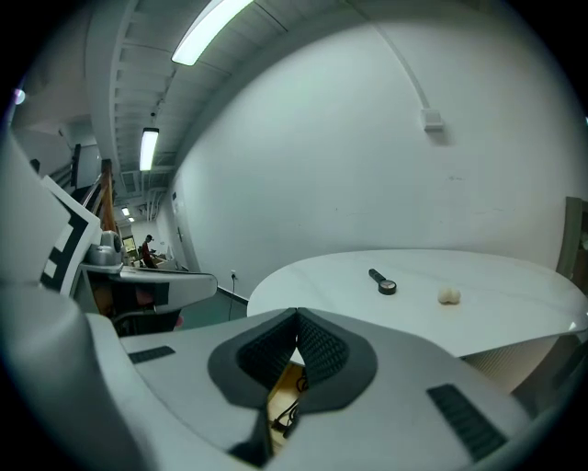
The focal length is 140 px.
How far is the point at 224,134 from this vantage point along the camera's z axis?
1.071 metres

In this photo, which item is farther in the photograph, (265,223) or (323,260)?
(265,223)

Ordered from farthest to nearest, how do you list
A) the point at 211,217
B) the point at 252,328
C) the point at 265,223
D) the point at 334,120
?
the point at 211,217, the point at 265,223, the point at 334,120, the point at 252,328

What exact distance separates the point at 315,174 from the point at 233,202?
0.803 metres

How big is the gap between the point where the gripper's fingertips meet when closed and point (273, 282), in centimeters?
40.1

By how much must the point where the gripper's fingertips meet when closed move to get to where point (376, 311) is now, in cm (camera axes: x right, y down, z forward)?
(18.8, 11.4, 15.7)

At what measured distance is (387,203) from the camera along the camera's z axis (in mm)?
567

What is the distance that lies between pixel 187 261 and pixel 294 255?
2893 millimetres

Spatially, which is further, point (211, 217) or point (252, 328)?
point (211, 217)

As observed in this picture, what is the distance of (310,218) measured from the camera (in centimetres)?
80.2

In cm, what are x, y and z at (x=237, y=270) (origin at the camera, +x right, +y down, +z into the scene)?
(-62.0, 36.7, 140.7)

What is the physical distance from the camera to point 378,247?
0.631m

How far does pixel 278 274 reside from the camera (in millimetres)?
547

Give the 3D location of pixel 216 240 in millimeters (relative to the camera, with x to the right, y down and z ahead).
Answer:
(-936, 45, 1521)

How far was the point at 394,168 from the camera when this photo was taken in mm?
513

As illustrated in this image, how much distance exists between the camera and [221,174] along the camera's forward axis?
47.18 inches

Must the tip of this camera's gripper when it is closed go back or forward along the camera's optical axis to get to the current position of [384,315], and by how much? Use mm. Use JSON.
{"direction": "forward", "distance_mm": 137}

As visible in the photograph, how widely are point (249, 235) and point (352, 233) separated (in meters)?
0.824

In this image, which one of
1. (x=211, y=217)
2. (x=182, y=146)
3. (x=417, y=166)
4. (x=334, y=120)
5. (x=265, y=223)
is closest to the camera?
(x=417, y=166)

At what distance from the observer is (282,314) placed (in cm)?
9.7

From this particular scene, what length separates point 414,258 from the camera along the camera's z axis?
454 millimetres

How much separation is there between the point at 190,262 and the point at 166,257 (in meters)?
2.221

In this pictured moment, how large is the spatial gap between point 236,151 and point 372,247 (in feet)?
4.075

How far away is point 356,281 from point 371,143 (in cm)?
62.0

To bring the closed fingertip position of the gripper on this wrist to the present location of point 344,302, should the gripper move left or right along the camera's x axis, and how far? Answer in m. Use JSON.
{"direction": "right", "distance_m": 0.130}

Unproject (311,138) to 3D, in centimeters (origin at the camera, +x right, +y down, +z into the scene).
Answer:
(9.3, -55.1, 68.1)

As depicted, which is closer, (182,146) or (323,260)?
(323,260)
